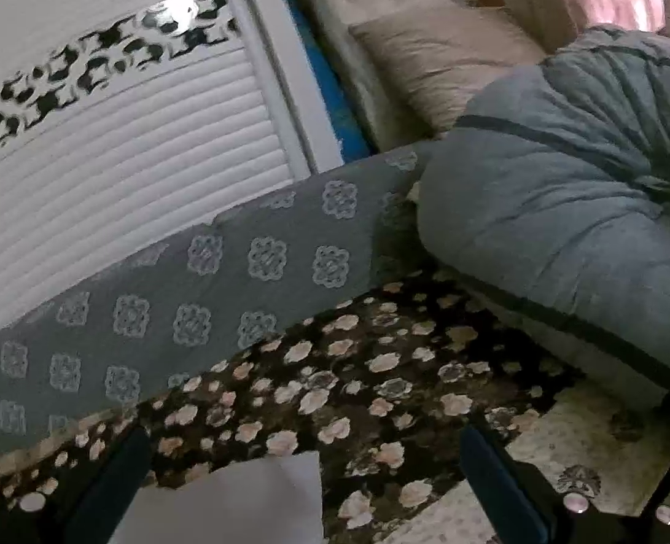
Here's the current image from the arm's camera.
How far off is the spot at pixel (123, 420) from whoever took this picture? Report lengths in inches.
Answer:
Its depth is about 21.9 inches.
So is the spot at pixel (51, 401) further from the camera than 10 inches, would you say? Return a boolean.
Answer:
true
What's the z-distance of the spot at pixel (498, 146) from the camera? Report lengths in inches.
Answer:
Around 17.7 inches.
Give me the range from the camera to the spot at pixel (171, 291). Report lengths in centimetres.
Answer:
Around 64.3 centimetres.
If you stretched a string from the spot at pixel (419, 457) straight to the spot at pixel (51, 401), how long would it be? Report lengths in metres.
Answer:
I'd say 0.681 metres.
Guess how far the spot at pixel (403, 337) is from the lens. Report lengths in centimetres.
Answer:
Its depth is about 58.1 centimetres.
